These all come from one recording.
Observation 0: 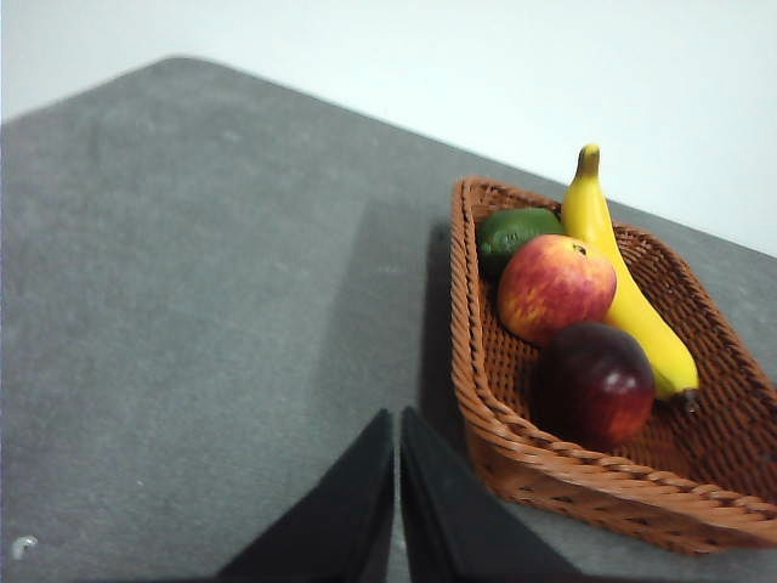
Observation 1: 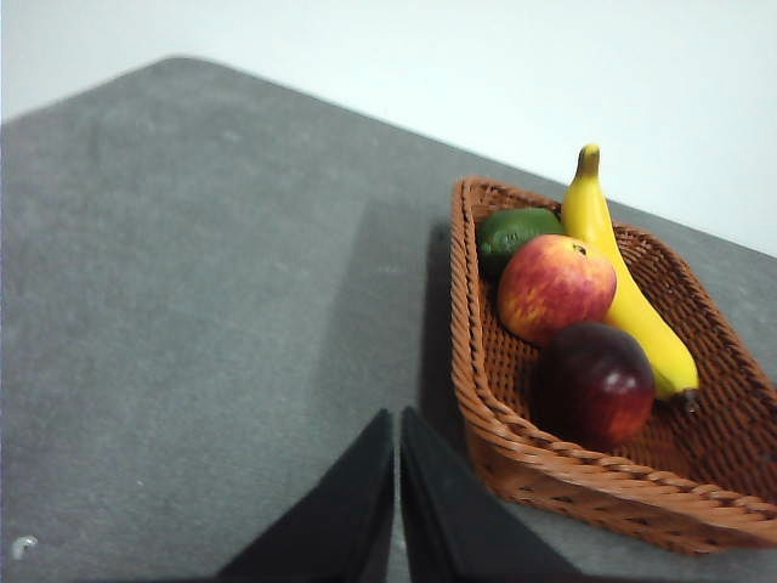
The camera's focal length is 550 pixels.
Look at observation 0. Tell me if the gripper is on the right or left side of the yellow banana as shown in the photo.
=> left
